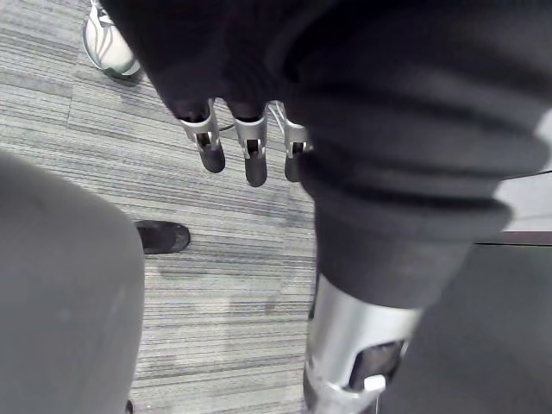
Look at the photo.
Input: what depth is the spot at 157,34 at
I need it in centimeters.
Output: 6.5
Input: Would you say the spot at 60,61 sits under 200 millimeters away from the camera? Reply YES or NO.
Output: NO
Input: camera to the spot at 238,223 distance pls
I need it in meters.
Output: 0.568
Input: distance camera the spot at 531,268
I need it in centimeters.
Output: 29.9
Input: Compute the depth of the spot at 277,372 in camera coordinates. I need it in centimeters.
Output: 59.5
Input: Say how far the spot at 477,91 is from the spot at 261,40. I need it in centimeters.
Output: 4.8
